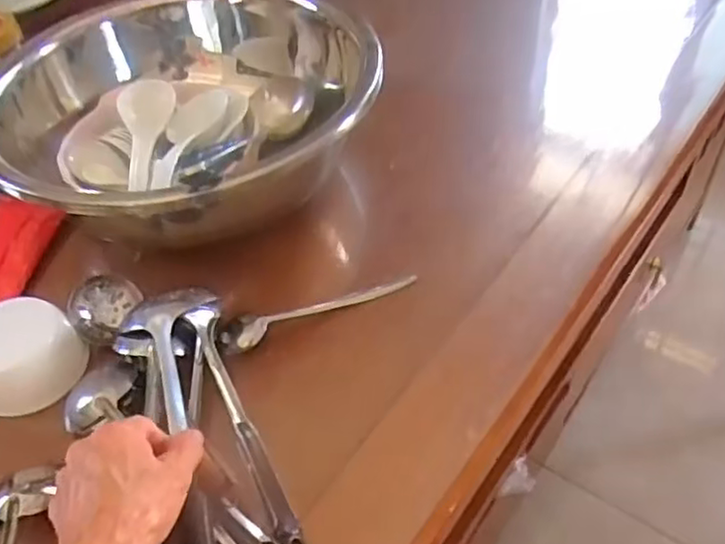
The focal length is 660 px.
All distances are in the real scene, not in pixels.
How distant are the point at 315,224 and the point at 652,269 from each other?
56.0cm

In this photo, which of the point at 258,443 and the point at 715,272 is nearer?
the point at 258,443

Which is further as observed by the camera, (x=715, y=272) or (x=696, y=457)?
(x=715, y=272)

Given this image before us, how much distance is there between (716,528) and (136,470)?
2.760 feet

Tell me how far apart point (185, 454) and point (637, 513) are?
0.785 metres

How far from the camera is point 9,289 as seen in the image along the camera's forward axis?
59.7 cm

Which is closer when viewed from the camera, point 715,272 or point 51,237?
point 51,237

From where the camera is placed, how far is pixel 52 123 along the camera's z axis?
64.3 centimetres

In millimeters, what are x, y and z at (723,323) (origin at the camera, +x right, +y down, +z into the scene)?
(641, 91, 1190)

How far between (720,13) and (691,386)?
605 millimetres

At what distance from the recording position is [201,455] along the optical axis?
0.416 m

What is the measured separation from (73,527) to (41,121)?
0.430m

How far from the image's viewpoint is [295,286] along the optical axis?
2.347ft

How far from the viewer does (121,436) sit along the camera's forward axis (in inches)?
14.66

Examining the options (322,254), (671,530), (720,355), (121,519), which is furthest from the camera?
(720,355)

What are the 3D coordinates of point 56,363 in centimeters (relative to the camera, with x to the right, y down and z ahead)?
(-24.2, 7.2, 51.8)

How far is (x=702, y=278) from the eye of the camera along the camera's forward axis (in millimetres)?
1291

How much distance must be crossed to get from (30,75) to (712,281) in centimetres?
118.8

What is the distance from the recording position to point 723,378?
1.131 metres

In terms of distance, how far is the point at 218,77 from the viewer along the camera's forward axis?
2.327 feet

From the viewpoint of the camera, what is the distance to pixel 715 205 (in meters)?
1.439

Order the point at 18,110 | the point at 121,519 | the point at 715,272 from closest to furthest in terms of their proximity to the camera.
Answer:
the point at 121,519
the point at 18,110
the point at 715,272

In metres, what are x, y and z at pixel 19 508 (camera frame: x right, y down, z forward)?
(-0.225, 0.155, 0.424)
